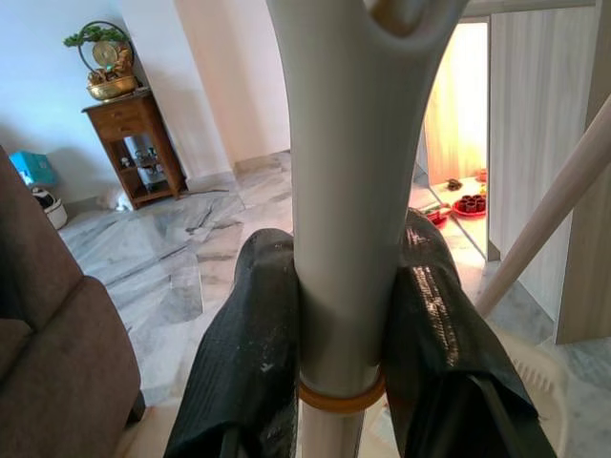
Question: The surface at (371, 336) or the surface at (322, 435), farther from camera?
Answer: The surface at (322, 435).

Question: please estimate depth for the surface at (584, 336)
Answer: 0.940 metres.

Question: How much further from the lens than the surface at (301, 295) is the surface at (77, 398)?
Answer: 0.720 metres.

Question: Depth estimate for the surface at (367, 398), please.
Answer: 0.087 metres.

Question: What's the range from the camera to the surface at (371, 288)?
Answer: 0.075 metres.

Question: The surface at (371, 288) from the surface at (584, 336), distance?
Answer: 1.115 metres.

